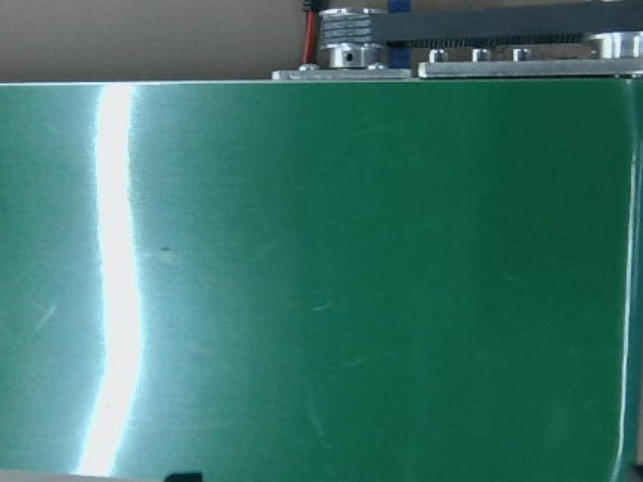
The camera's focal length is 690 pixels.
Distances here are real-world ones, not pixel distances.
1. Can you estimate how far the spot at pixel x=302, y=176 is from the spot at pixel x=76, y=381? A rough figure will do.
12 centimetres
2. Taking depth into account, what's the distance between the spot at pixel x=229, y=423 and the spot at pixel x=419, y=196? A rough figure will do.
11 centimetres
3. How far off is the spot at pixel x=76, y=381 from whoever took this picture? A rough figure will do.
27 centimetres
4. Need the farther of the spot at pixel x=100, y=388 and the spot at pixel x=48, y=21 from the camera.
The spot at pixel x=48, y=21
